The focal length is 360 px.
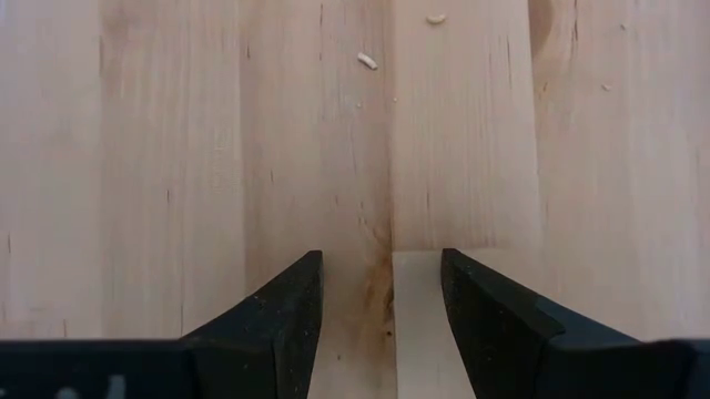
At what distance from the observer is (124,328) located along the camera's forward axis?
4.41 inches

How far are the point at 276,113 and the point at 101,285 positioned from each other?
0.254 feet

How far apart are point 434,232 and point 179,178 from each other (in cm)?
8.1

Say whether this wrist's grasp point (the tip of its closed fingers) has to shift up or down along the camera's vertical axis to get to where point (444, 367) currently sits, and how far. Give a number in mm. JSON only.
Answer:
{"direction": "down", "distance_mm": 32}

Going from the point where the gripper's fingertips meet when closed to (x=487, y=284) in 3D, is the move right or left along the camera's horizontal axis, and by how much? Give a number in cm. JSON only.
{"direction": "right", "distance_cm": 2.0}

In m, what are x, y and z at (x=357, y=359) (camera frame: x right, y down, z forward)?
(0.002, 0.049, 0.110)

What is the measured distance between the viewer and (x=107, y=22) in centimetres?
11.6

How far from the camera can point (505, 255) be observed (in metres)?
0.109

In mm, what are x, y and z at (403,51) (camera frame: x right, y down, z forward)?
(16, -47, 112)

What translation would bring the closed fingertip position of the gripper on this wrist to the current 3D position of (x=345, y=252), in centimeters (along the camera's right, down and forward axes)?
(-1.3, -0.3, 0.2)

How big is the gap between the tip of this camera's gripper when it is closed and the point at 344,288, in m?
0.016

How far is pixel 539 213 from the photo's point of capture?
0.359ft

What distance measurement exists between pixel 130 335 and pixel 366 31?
0.121 meters

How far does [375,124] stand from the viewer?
112mm

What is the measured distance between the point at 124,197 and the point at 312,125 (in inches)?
2.51

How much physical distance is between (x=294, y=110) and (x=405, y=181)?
41mm

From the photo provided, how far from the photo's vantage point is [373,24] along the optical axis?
4.44 inches

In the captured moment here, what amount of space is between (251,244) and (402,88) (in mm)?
67

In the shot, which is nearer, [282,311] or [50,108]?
[282,311]

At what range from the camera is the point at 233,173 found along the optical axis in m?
0.113

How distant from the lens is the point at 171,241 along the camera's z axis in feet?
0.370

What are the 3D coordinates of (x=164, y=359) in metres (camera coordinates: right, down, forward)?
(-0.018, 0.015, 0.035)

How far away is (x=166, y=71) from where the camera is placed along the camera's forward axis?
114 mm

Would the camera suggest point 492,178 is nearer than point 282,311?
No
